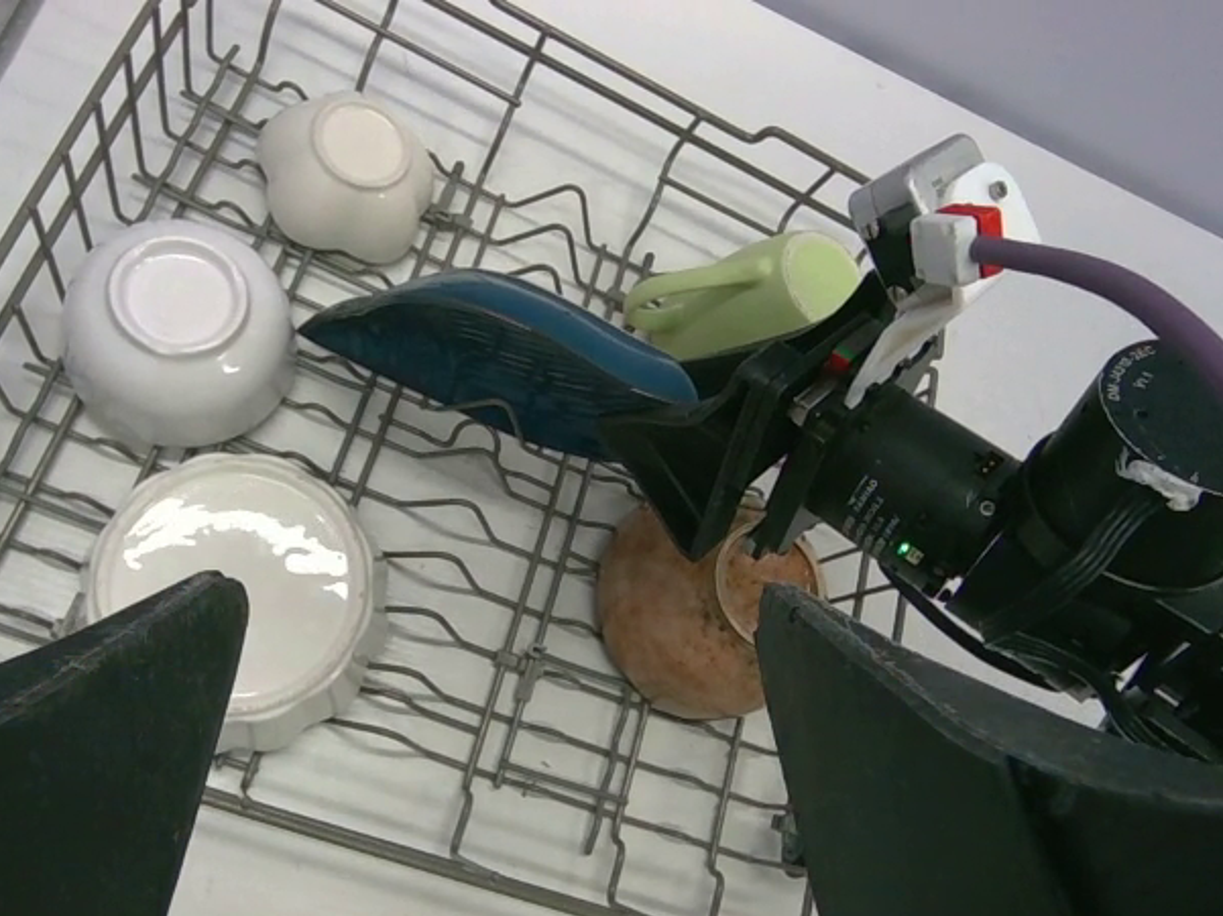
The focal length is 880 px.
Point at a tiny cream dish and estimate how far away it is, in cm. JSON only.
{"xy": [348, 172], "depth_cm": 45.4}
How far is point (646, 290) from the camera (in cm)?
47.7
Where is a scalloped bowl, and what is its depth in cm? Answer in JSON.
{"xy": [292, 595], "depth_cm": 37.9}
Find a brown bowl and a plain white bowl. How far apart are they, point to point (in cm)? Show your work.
Brown bowl: pixel (674, 621), depth ~ 42.7 cm
Plain white bowl: pixel (178, 328), depth ~ 39.2 cm
Offset in the image plane ~ 26.5 cm
Depth offset = 42.7 - 39.2 = 3.5 cm
Distance = sqrt(offset in the image plane**2 + depth offset**2) = sqrt(26.5**2 + 3.5**2) = 26.7 cm
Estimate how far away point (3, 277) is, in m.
0.429
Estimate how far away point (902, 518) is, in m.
0.301
